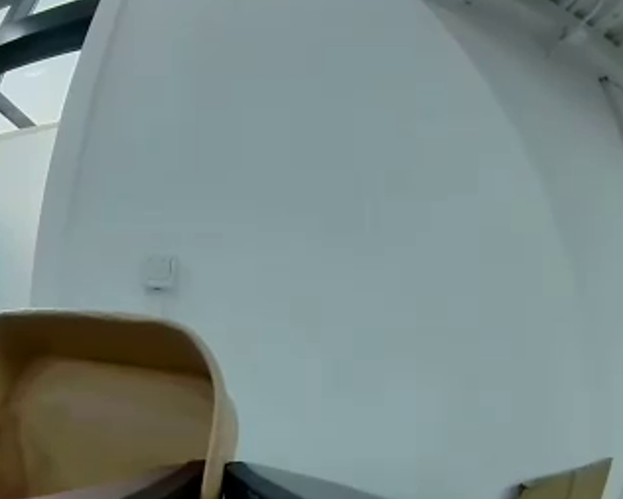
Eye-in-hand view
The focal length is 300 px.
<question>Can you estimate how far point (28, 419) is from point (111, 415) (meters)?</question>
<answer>0.060 m</answer>
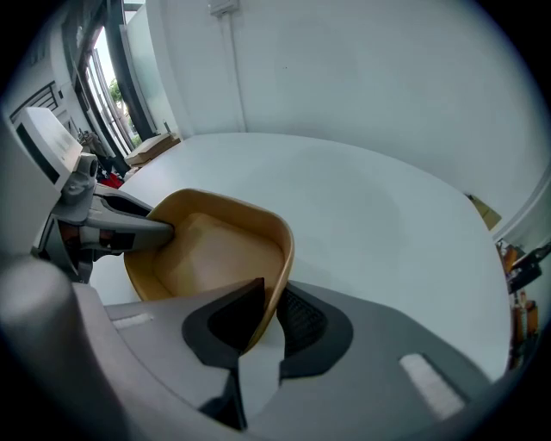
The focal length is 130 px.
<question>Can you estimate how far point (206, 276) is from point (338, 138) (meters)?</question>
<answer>0.489 m</answer>
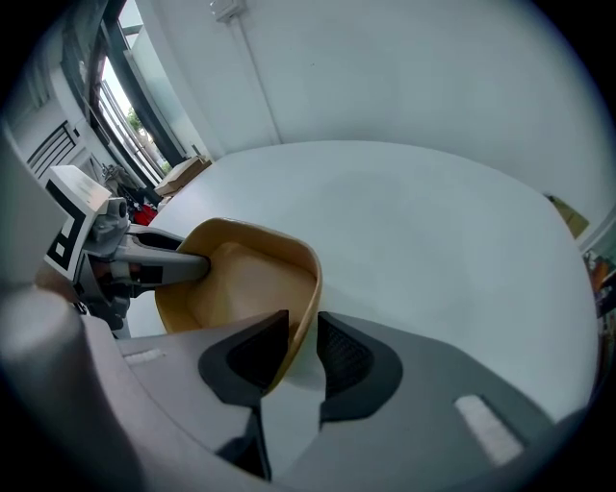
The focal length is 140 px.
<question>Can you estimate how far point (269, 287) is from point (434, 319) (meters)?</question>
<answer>0.151 m</answer>
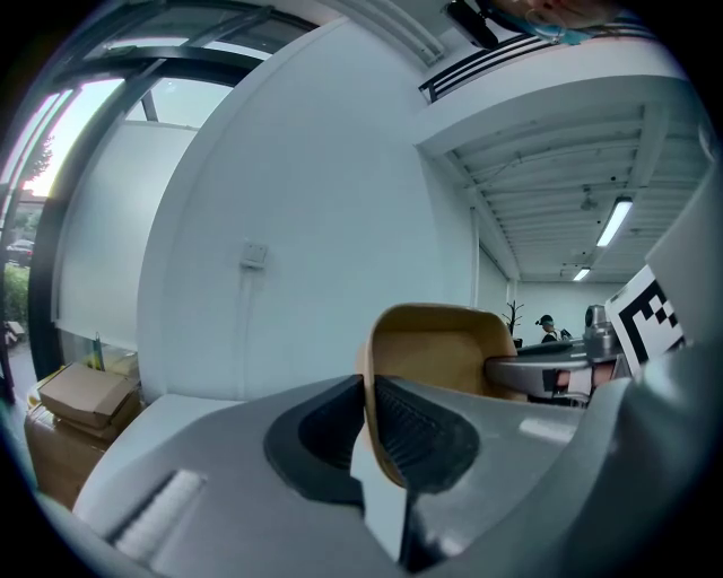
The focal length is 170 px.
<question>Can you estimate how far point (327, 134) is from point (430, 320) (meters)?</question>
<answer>0.937 m</answer>
